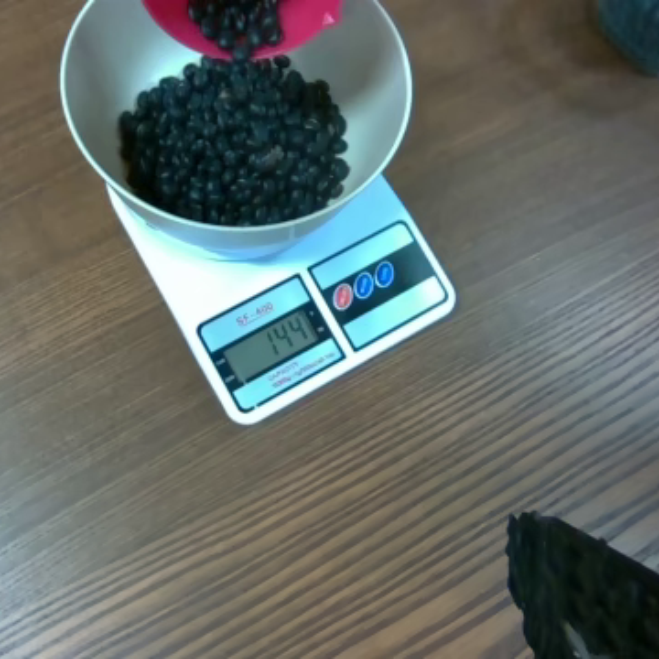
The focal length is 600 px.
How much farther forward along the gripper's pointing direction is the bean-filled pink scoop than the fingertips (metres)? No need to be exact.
0.21 m
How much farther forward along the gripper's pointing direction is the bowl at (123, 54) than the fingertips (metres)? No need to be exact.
0.28 m
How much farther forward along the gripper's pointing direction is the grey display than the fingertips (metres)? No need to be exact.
0.23 m
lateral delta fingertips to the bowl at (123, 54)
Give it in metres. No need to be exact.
0.07 m to the left
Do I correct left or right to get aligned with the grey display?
Right
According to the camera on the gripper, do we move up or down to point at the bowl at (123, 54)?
Up
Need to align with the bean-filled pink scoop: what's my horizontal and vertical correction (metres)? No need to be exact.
0.02 m to the left / 0.08 m up
